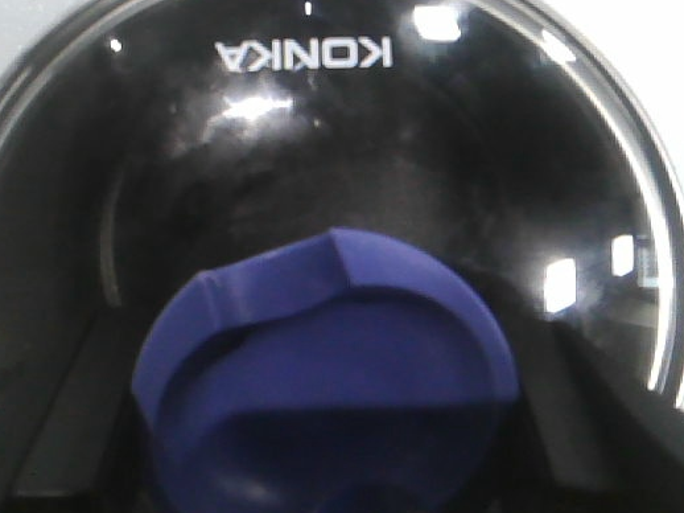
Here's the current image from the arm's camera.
Which is the more faraway one, the spot at pixel <159, 45> or the spot at pixel <531, 357>? Tell me briefly.
=> The spot at pixel <159, 45>, I'd say.
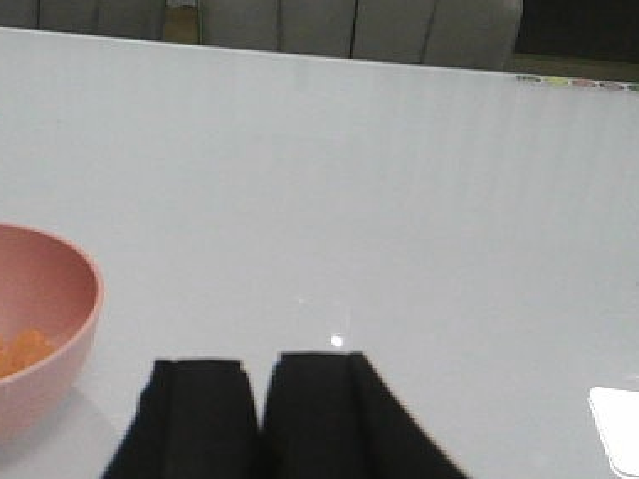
Which is the more faraway one, the spot at pixel <195, 387> or the spot at pixel <458, 4>? Tell me briefly.
=> The spot at pixel <458, 4>, I'd say.
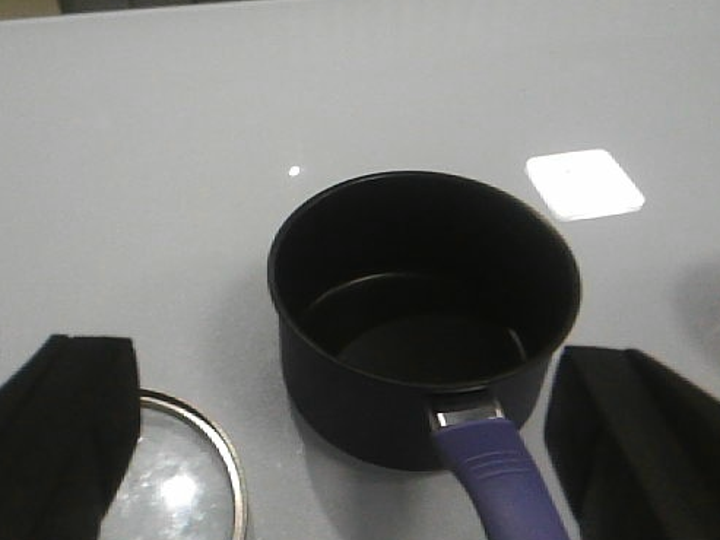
Which is the more faraway one, the spot at pixel <526, 496> or the spot at pixel <289, 85>? Tell me briefly.
=> The spot at pixel <289, 85>, I'd say.
